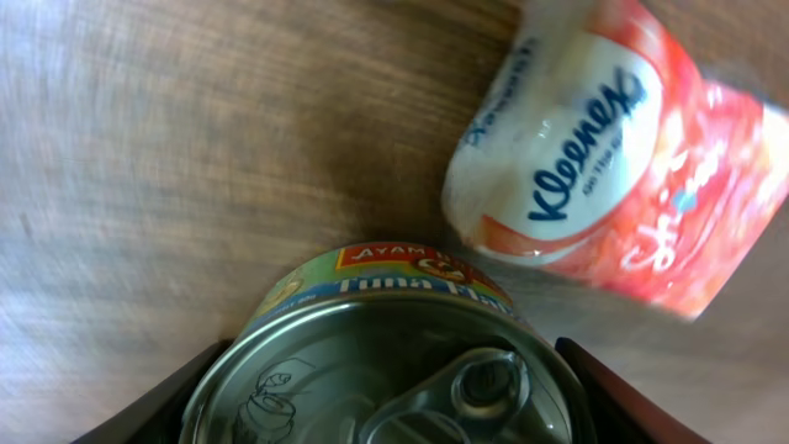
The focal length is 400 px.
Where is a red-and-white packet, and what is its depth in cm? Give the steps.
Position in the image: (618, 185)
Edge pixels: (570, 276), (682, 48)
Size in the image = √((682 − 570)² + (276 − 48)²) = 254 px
Actual size ≈ 4.7 cm
Depth = focal length × actual size / size in the image = 400 × 4.7 / 254 = 7.4 cm
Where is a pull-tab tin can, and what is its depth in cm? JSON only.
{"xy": [385, 355], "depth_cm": 6.9}
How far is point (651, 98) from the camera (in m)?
0.069
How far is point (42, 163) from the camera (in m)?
0.075
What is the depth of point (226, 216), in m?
0.088
